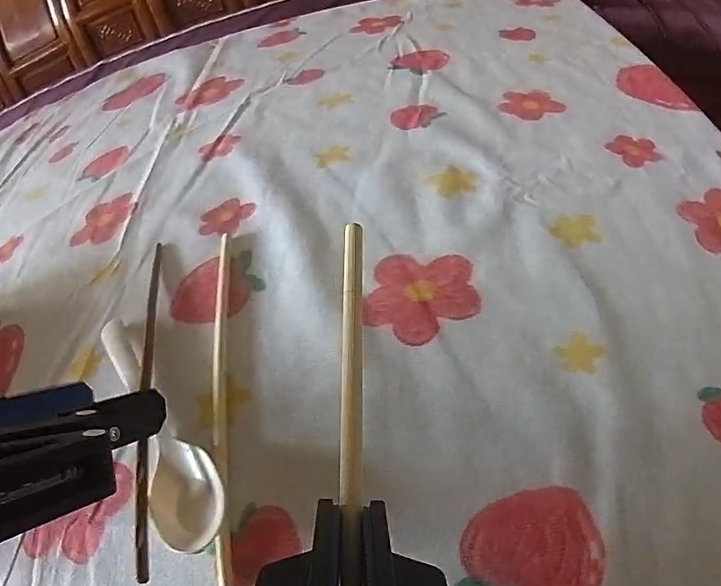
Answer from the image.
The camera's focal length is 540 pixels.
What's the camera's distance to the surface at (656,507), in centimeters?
15.4 cm
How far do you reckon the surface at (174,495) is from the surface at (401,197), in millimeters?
190 mm
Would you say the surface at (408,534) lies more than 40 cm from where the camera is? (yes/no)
No
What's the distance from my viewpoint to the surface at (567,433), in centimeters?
18.1 cm
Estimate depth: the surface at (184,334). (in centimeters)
25.7 cm
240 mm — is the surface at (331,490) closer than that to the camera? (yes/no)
Yes
